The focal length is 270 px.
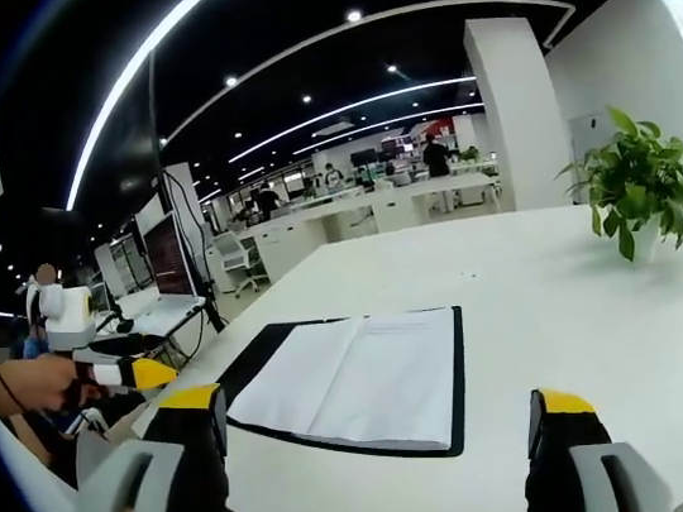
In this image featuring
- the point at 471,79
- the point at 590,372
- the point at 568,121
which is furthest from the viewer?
the point at 471,79

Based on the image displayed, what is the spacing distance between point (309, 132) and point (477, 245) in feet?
19.398

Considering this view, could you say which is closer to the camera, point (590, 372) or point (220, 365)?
point (590, 372)

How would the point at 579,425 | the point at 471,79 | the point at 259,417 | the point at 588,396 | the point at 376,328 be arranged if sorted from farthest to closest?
the point at 471,79 > the point at 376,328 > the point at 259,417 > the point at 588,396 > the point at 579,425

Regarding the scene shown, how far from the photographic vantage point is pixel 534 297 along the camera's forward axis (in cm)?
41.4

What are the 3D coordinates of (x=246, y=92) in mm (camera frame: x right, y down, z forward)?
(-1529, -2521, 3383)

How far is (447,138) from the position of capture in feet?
18.563

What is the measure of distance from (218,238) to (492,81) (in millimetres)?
3752

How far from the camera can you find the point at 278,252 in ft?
9.776

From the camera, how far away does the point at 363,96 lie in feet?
15.451

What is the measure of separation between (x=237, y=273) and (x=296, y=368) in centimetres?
332.8

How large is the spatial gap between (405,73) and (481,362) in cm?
511.4

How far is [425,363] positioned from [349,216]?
375.0 centimetres

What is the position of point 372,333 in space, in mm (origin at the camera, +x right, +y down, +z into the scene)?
(57, 144, 483)

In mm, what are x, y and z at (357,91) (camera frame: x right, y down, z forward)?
(213, -3190, 4467)

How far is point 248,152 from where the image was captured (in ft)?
18.211

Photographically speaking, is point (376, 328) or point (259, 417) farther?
point (376, 328)

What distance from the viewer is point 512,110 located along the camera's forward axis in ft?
6.475

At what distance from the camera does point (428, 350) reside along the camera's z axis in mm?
386

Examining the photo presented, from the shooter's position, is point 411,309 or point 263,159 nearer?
point 411,309

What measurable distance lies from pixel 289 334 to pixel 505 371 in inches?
18.36

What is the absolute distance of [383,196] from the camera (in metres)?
2.739

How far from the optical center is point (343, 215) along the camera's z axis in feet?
12.543
